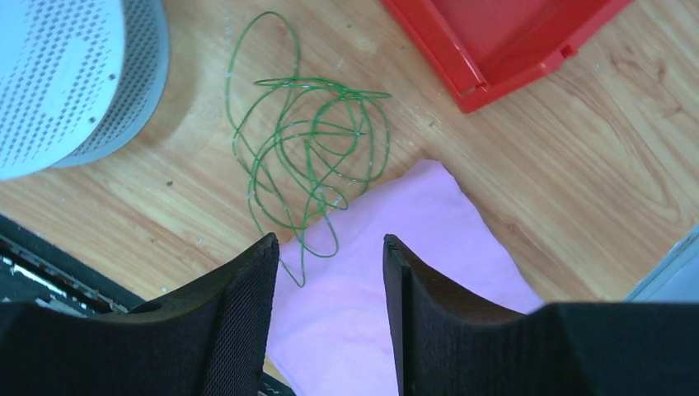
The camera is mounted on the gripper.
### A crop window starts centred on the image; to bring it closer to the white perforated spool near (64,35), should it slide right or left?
Left

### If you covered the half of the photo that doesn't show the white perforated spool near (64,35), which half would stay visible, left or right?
Left

